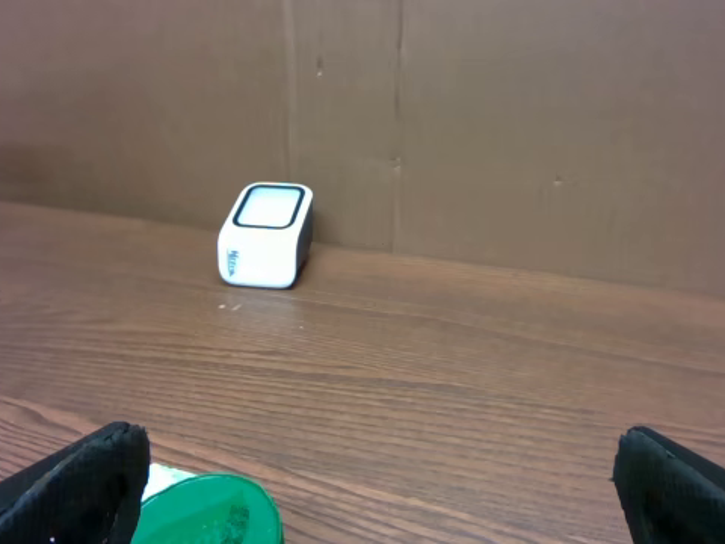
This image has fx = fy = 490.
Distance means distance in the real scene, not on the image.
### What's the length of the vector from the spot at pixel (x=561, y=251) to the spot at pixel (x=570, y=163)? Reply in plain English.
Taking depth into account, the spot at pixel (x=561, y=251) and the spot at pixel (x=570, y=163) are 10.6 cm apart.

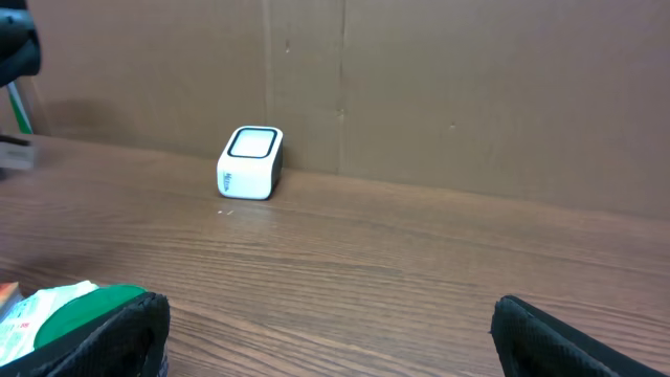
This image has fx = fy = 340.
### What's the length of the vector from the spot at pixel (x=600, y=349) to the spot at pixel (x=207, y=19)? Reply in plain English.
Taking depth into account, the spot at pixel (x=600, y=349) and the spot at pixel (x=207, y=19) are 70.1 cm apart.

